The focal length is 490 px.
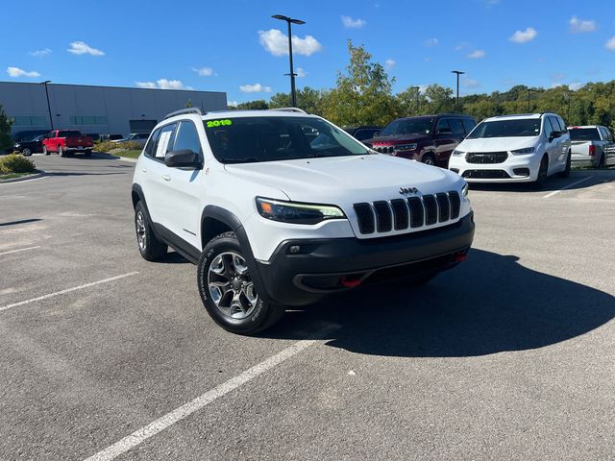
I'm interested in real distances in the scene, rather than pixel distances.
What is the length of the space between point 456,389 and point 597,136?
1637 centimetres

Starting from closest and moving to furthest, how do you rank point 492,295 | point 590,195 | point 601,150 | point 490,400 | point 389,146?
point 490,400
point 492,295
point 590,195
point 389,146
point 601,150

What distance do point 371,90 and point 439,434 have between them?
29.4 metres

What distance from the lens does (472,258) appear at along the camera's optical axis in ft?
18.5

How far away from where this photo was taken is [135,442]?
8.37 ft

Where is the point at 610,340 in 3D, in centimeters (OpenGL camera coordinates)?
(214, -77, -346)

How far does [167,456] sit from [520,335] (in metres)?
2.55

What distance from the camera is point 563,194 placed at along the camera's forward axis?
33.8ft

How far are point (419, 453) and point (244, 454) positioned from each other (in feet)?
2.81

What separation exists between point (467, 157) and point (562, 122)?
386cm

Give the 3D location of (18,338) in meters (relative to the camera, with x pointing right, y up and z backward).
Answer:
(-2.35, -0.88, -3.99)

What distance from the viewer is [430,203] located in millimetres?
3553

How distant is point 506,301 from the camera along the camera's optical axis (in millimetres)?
4285

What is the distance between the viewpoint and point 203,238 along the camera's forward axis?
4.15m

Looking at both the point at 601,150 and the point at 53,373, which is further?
the point at 601,150

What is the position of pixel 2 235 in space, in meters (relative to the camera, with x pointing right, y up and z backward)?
(-5.29, -0.09, -8.52)

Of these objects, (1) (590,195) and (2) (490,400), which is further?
(1) (590,195)

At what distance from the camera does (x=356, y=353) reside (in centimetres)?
344

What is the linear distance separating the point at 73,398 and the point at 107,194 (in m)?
12.3

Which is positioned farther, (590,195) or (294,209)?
(590,195)

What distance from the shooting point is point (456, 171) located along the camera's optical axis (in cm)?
1123

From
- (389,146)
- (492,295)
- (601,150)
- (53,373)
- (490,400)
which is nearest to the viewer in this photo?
(490,400)

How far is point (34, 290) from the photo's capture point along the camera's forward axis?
524 centimetres
